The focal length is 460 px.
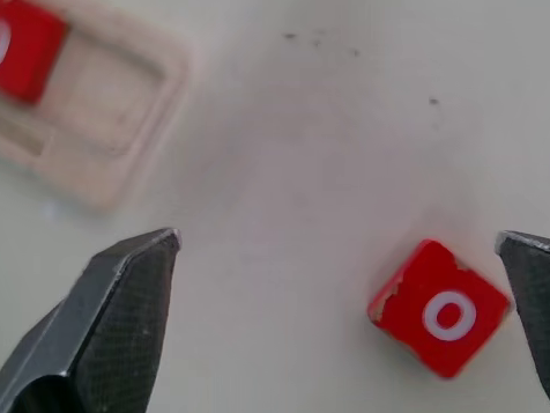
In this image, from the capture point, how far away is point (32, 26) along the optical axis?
0.479 feet

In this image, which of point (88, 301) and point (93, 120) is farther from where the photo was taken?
point (93, 120)

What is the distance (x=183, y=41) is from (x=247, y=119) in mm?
35

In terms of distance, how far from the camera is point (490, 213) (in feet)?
0.481

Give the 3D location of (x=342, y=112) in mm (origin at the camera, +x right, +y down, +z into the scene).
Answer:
(22, -31, 151)

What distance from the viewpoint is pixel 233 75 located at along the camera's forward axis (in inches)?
5.99

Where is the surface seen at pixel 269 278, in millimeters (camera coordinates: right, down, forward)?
(-2, 24, 153)

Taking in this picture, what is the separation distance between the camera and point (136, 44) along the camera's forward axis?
149mm

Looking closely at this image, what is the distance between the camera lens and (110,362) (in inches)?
2.59

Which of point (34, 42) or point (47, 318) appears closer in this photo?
point (47, 318)

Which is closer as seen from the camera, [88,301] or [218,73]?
[88,301]

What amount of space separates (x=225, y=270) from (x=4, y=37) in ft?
0.350

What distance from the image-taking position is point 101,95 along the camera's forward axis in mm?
150

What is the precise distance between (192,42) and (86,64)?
36 mm

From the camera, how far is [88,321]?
63mm

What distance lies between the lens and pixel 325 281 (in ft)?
0.497

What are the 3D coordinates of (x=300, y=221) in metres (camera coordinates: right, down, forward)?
(0.009, 0.005, 0.152)

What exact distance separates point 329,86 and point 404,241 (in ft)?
0.184

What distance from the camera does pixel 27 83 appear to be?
0.479 feet

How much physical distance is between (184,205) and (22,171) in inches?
2.31

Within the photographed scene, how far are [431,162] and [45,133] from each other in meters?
0.128
